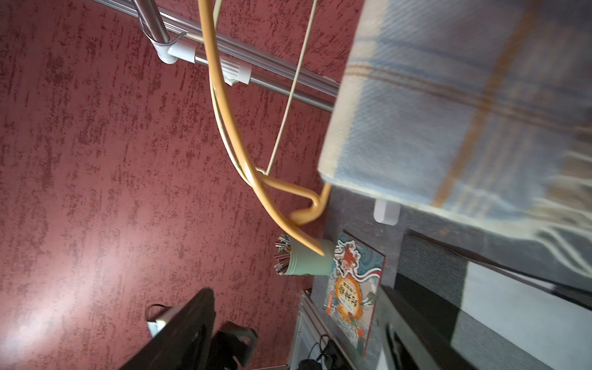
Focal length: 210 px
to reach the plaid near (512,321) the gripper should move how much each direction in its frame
0.286 m right, 0.186 m down and 0.105 m forward
